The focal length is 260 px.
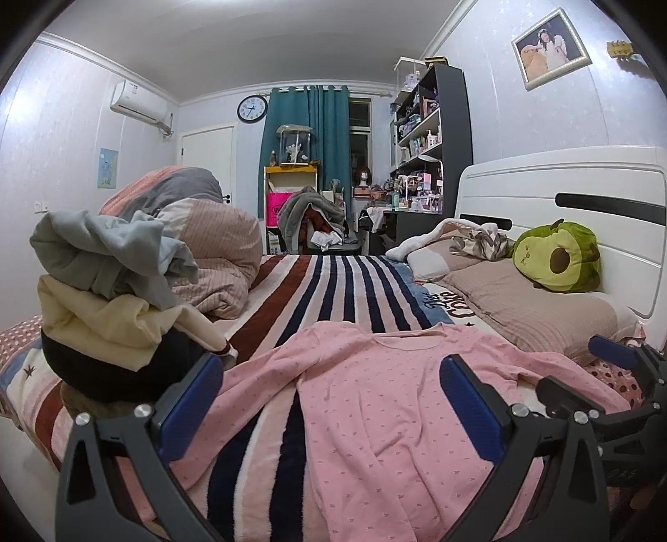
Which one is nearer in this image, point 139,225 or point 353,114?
point 139,225

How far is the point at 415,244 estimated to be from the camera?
1251 mm

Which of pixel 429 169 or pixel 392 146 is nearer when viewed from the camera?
pixel 429 169

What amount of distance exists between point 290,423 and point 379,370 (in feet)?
0.619

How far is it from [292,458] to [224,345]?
219 millimetres

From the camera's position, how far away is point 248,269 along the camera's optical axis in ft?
2.682

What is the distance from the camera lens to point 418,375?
395 mm

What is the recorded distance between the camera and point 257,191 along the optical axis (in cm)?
298.4

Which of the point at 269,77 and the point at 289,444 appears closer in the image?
the point at 289,444

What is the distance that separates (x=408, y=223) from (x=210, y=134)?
2889 millimetres

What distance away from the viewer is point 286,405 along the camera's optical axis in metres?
0.336

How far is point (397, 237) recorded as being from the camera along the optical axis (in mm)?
1630

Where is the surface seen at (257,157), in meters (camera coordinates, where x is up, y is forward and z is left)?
(1.578, 2.860, 0.924)

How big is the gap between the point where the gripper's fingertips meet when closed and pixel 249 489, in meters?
0.214

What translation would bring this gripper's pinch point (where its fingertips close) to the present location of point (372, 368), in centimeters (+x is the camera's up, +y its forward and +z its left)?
(-11.6, 29.8, -7.3)

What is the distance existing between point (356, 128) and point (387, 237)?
1.628 m

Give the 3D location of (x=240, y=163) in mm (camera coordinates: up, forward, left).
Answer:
(1520, 2875, 1160)

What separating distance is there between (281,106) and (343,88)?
82.2cm

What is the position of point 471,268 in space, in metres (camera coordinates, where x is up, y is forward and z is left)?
(0.052, 0.854, -0.523)

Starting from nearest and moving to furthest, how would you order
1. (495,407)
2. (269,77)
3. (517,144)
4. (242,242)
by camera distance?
(495,407)
(242,242)
(517,144)
(269,77)

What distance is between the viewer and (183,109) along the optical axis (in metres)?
2.564

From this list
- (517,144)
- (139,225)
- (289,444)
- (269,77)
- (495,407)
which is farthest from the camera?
(269,77)

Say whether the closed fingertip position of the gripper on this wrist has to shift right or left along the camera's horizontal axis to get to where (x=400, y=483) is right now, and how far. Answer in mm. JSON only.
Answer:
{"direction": "right", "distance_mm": 74}

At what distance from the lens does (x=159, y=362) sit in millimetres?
218

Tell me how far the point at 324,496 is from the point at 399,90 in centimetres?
291.2

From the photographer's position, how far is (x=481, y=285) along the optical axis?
2.357 feet

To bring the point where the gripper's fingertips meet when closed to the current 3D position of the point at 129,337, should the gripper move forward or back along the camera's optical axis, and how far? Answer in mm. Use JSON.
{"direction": "forward", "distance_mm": 54}
